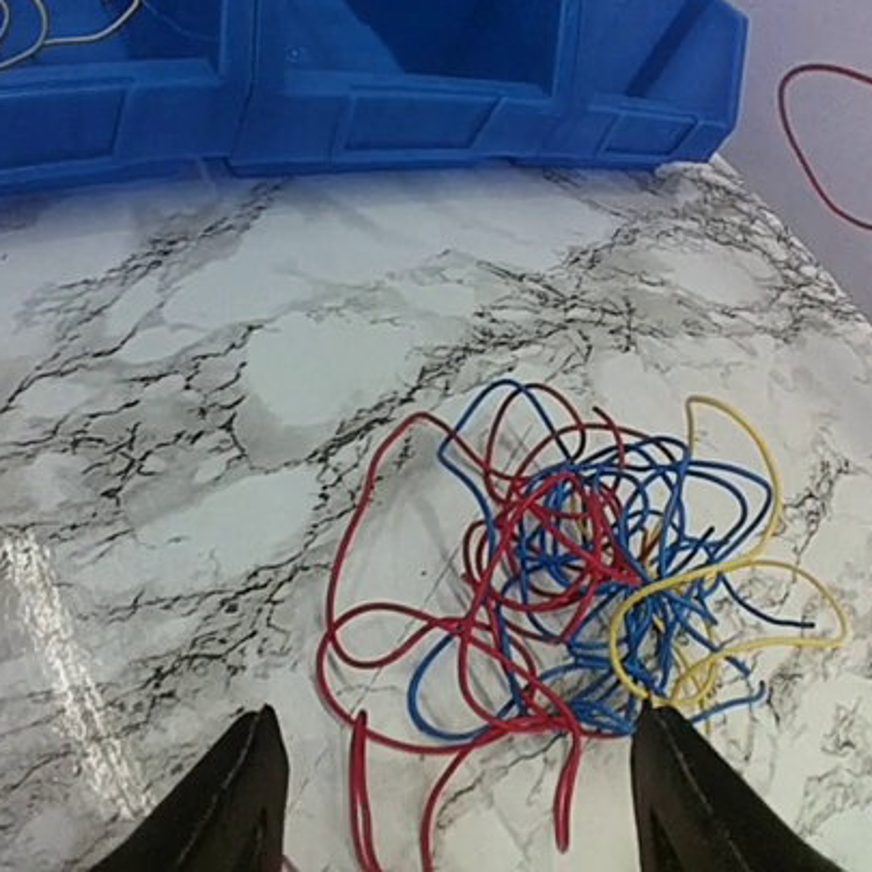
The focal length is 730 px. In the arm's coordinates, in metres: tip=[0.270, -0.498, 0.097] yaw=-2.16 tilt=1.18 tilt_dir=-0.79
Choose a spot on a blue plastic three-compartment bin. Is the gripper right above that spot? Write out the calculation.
Blue plastic three-compartment bin: pixel (364, 1)
Spot straight below the gripper: (313, 802)
Offset right in the image ~ -0.024 m (as if seen from straight overhead; perspective puts the point's pixel right of the landing spot)
Offset up in the image ~ 0.405 m
Image right, in the arm's axes = (cos(yaw), sin(yaw)) = (cos(-2.16), sin(-2.16)) = (-0.556, -0.831)
Image up, in the arm's axes = (-sin(yaw), cos(yaw)) = (0.831, -0.556)
Move = offset right * image right + offset up * image up = -0.024 * (-0.556, -0.831) + 0.405 * (0.831, -0.556) = (0.350, -0.205) m
Target = tip + move = (0.270, -0.498) + (0.350, -0.205) = (0.620, -0.703) m
Length of the move = sqrt(0.350**2 + (-0.205)**2) = 0.406 m
Lined up (within 0.02 m)? 0.406 >= 0.02, so no
